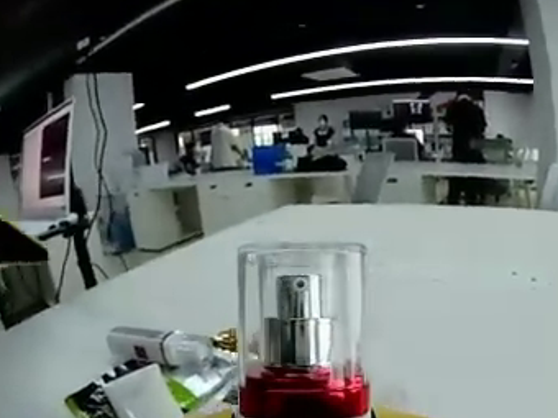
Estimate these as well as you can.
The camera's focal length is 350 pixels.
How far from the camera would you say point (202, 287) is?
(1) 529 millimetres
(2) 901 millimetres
1

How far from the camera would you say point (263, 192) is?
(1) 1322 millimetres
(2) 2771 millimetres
2

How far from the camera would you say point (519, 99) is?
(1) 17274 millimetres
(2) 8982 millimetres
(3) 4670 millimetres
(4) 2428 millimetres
3

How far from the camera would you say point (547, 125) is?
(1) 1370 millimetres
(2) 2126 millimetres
2

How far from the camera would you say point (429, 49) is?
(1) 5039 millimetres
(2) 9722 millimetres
1

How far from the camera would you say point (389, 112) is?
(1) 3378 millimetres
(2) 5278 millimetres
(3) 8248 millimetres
2

